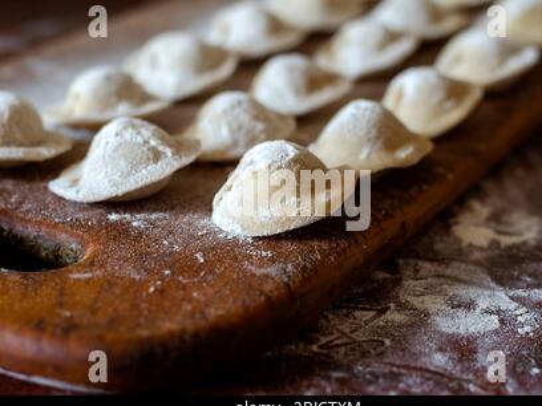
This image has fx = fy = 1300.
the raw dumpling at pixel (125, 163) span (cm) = 4.8
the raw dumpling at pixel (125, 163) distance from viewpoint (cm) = 40.5
